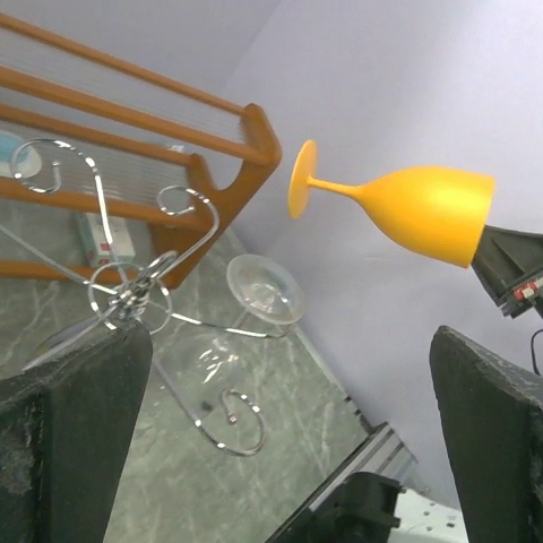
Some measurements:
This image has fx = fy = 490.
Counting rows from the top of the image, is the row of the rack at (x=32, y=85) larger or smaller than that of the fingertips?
smaller
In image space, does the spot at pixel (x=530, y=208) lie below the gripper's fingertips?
no
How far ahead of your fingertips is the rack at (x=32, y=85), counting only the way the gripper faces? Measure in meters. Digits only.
0.312
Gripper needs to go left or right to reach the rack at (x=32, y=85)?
left
